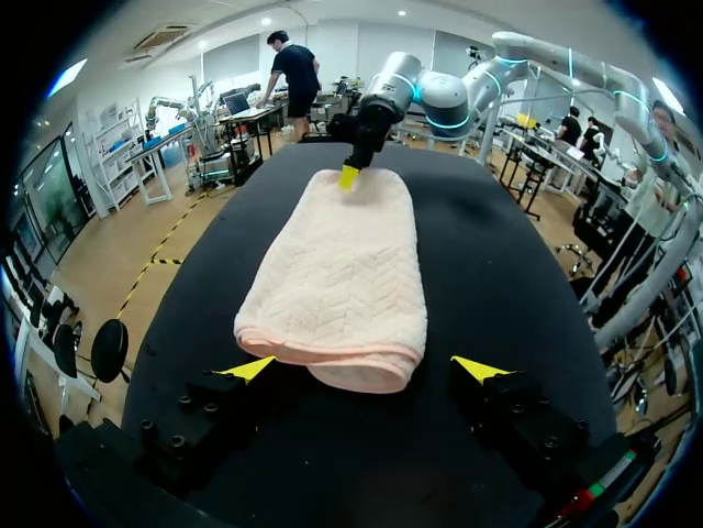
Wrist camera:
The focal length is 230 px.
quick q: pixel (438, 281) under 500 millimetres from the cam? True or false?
True.
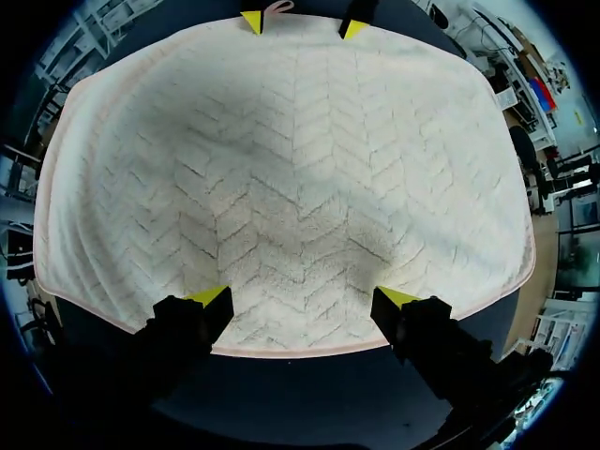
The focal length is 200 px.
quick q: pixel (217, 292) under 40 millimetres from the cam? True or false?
False.
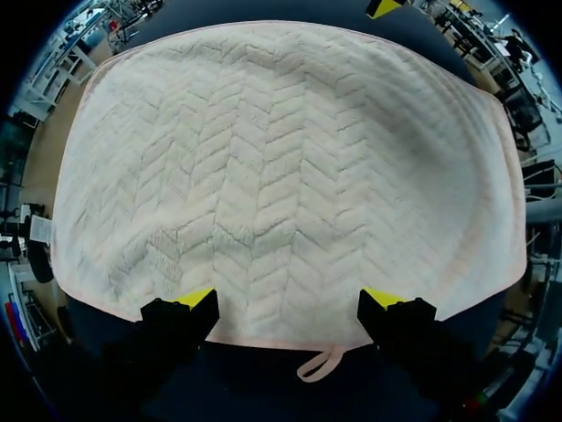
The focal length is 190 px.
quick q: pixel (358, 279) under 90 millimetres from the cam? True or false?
False.
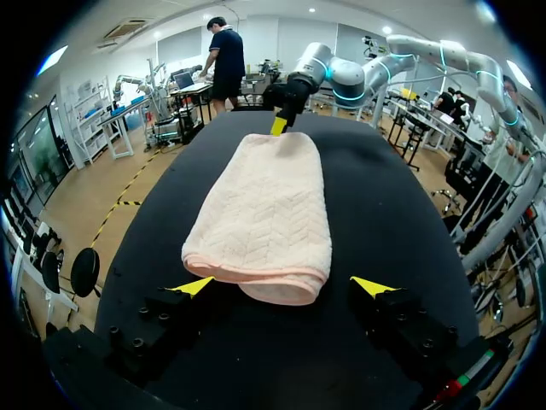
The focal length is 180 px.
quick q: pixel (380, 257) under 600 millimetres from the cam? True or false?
True.
